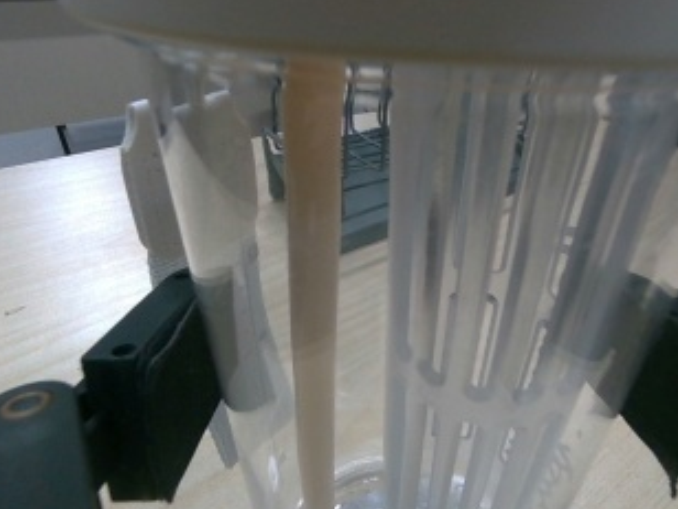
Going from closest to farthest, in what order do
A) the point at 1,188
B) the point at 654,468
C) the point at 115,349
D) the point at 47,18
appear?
the point at 115,349 < the point at 654,468 < the point at 1,188 < the point at 47,18

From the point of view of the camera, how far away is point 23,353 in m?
0.22

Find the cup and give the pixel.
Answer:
[476, 261]

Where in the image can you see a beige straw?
(315, 261)

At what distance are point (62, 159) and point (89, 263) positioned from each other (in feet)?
0.58

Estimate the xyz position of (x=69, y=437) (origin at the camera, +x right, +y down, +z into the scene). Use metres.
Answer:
(-0.031, 0.021, 0.057)

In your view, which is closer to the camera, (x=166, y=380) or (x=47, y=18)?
(x=166, y=380)

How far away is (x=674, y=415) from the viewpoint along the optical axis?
0.238 ft

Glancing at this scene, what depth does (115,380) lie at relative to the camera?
67 millimetres

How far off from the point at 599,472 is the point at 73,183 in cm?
38.1

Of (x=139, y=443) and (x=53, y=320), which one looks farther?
(x=53, y=320)

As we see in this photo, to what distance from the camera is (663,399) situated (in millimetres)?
75

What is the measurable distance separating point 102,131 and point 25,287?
7.341ft

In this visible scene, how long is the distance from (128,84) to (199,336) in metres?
1.61

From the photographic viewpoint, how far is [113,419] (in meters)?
0.07

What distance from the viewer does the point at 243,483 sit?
0.17m

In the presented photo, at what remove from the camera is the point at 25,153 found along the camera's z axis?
81.32 inches

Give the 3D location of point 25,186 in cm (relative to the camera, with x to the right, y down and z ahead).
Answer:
(-23.3, -5.1, 36.9)

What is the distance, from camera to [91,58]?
54.92 inches
